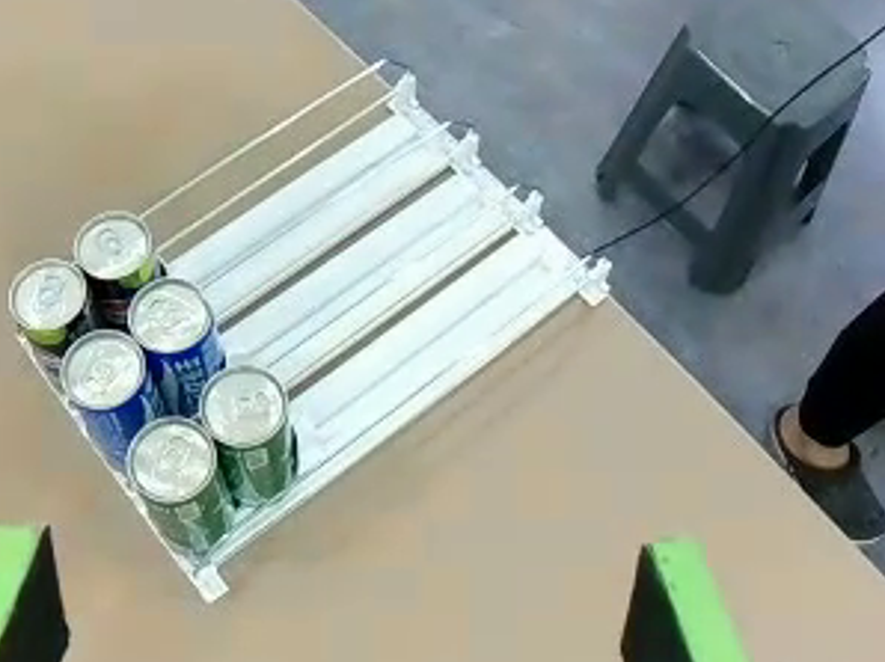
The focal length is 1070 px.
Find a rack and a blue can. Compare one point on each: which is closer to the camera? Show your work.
Rack: pixel (369, 271), depth ≈ 81.7 cm
Blue can: pixel (105, 369), depth ≈ 63.0 cm
Comparison: 63.0 < 81.7
Closer: blue can
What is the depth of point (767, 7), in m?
1.58
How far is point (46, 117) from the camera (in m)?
0.90
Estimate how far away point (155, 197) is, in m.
0.86
